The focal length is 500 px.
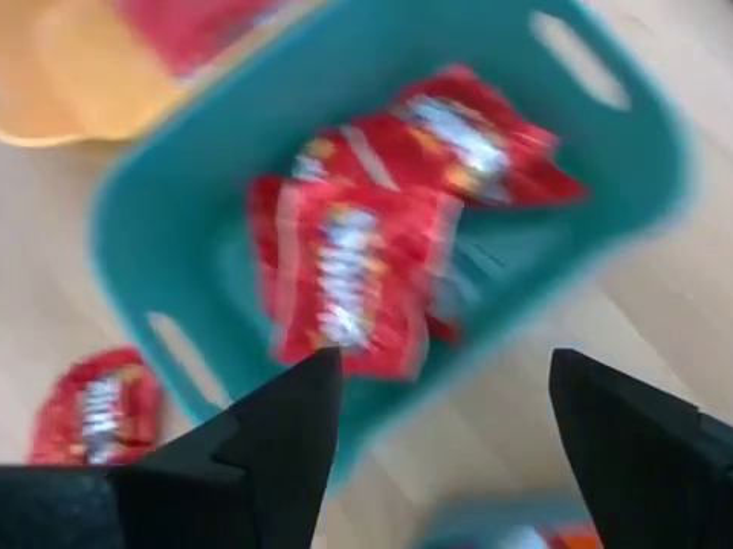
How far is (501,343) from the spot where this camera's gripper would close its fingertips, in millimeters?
143

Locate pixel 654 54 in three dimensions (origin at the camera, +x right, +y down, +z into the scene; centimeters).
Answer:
(15.1, -11.6, 24.7)

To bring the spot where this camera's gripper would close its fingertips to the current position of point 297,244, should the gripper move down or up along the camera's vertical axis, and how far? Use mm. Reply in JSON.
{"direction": "up", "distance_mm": 31}

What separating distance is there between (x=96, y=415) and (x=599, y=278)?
0.839ft

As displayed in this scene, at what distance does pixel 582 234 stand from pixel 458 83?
0.093m

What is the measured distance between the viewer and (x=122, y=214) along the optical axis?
0.197 meters

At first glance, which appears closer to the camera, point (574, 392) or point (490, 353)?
point (574, 392)

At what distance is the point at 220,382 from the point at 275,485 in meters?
0.147

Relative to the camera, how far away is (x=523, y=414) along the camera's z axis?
0.237 metres

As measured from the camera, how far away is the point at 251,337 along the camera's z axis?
24.9 centimetres

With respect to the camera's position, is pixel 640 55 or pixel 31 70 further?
pixel 31 70

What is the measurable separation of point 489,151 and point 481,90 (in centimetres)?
4.5

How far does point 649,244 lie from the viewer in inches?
9.36

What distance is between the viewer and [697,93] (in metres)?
0.242

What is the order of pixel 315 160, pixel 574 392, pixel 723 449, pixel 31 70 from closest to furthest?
pixel 723 449 < pixel 574 392 < pixel 315 160 < pixel 31 70

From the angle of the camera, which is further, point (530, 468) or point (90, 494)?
point (530, 468)

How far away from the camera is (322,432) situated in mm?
88

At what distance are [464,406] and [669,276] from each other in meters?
0.121

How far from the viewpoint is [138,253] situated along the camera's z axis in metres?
0.204

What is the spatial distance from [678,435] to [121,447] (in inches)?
9.79

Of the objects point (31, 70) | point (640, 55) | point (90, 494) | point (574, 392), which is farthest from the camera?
point (31, 70)

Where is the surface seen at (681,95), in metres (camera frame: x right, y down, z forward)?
(0.163, -0.093, 0.243)

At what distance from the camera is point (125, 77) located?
0.279 m

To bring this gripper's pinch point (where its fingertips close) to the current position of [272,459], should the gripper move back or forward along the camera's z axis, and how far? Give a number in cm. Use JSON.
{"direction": "back", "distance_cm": 4.4}

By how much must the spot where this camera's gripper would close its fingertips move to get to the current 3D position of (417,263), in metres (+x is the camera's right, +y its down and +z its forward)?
(0.001, -0.023, 0.080)

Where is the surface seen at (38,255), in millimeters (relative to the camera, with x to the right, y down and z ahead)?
(-177, -10, 279)

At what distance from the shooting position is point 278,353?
21.5 cm
